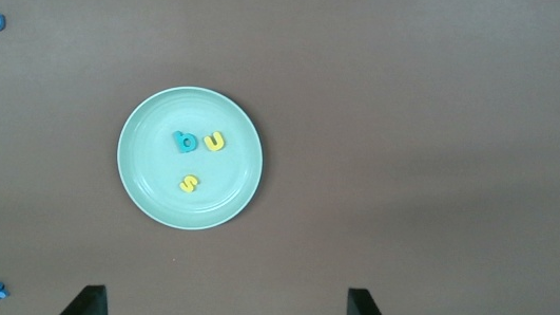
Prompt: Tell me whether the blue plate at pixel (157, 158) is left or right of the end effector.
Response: My answer: left.

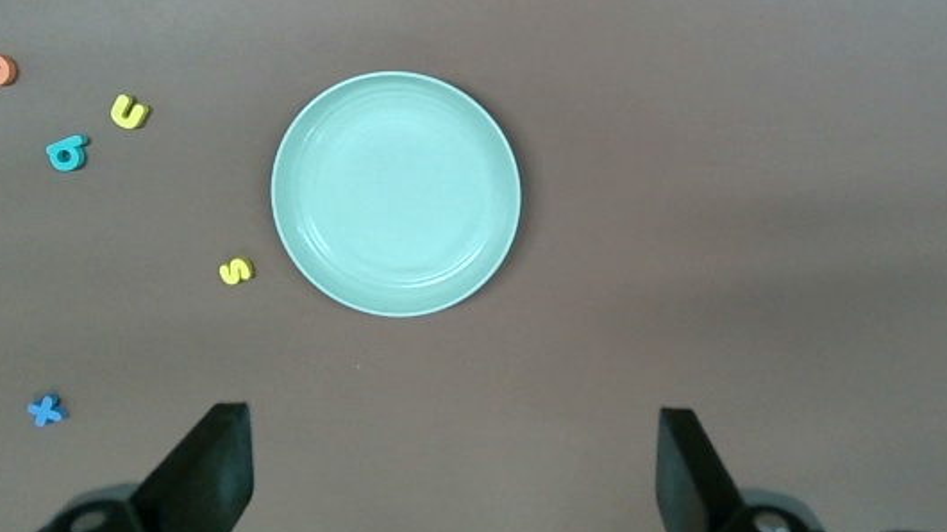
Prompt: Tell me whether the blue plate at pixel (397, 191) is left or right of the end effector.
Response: My answer: left.

